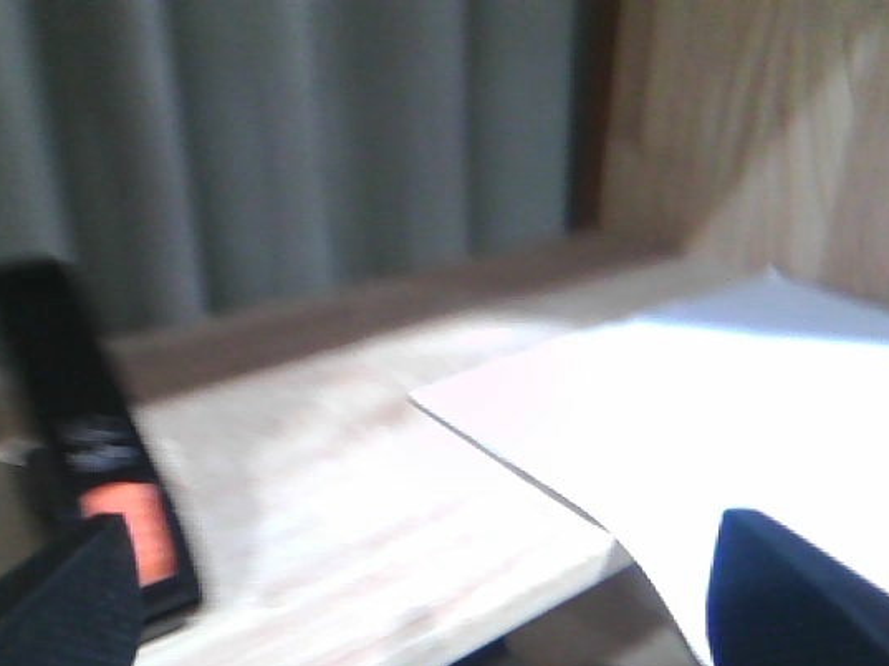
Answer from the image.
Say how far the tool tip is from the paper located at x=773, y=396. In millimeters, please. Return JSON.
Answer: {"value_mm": 316}
